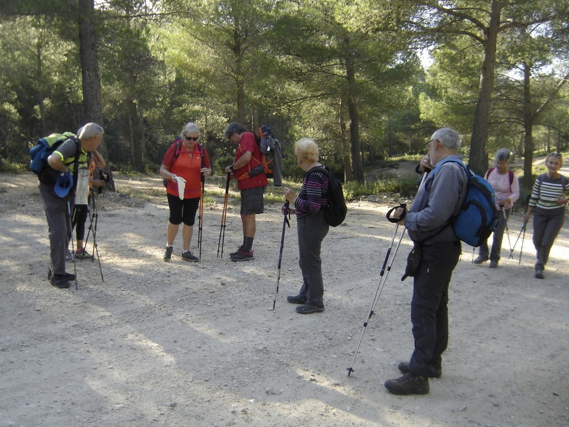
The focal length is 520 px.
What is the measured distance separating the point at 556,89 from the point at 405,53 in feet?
27.2

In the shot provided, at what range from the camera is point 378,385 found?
390 cm

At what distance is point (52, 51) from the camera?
21.7 m

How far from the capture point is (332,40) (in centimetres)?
1690

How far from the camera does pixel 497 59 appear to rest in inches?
706

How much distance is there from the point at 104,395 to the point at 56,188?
2.85 meters

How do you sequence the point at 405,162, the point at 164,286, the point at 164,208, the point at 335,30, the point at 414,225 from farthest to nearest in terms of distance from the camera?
the point at 405,162, the point at 335,30, the point at 164,208, the point at 164,286, the point at 414,225

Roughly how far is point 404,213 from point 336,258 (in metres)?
4.07

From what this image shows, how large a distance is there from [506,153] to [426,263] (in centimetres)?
438

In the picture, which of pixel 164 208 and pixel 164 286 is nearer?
pixel 164 286

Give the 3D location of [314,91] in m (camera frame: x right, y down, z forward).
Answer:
(1.02, -4.15, 17.82)

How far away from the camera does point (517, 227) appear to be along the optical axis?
36.6 feet

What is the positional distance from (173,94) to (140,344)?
29.4m

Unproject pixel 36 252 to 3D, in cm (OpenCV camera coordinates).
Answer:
(-355, 56, 750)

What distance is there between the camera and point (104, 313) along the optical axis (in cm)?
525

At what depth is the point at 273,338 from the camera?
15.6ft

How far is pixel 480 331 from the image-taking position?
508cm

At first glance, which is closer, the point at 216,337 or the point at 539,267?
the point at 216,337

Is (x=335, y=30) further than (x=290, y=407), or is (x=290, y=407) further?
(x=335, y=30)

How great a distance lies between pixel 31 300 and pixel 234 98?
50.7ft

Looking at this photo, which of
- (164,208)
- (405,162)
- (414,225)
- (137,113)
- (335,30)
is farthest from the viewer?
(405,162)

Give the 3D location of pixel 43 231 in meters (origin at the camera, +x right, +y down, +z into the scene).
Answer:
(-4.08, 0.31, 8.87)

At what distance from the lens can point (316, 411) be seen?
3.51 m
